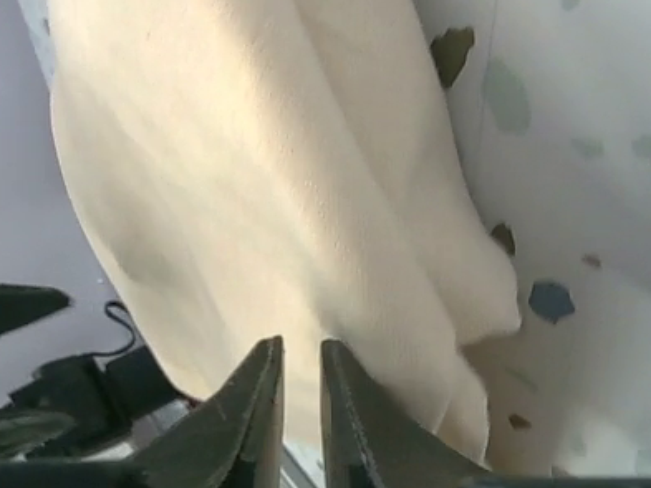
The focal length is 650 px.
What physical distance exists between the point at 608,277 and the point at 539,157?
3.2cm

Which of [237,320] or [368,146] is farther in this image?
[237,320]

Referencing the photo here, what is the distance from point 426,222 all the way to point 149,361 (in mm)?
489

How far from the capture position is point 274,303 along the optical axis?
0.171 meters

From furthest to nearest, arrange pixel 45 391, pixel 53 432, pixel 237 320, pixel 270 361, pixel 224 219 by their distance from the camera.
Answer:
1. pixel 45 391
2. pixel 53 432
3. pixel 237 320
4. pixel 224 219
5. pixel 270 361

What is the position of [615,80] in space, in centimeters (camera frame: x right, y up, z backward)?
(5.6, 3.2, -13.0)

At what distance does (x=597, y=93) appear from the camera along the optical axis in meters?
0.134

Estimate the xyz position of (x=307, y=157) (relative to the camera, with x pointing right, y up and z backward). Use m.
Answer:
(-0.004, 0.017, -0.128)

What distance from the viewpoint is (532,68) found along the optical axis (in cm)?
14.5

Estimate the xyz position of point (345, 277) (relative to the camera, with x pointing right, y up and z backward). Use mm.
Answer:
(4, -7, -128)

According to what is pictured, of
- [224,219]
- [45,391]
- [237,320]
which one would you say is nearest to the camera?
[224,219]

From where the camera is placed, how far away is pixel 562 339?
172 millimetres

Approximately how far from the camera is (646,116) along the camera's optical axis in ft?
0.418

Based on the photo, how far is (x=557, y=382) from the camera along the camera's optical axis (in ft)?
0.591

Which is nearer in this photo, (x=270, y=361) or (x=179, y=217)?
(x=270, y=361)

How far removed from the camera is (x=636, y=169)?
133 millimetres

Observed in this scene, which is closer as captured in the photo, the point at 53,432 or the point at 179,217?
the point at 179,217

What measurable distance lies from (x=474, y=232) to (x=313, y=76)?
54 millimetres

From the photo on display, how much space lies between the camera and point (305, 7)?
14.1cm

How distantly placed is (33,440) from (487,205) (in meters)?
0.197

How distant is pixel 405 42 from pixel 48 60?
53.9 centimetres

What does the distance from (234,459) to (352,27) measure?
10.1 centimetres

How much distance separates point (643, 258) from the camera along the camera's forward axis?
0.141 m
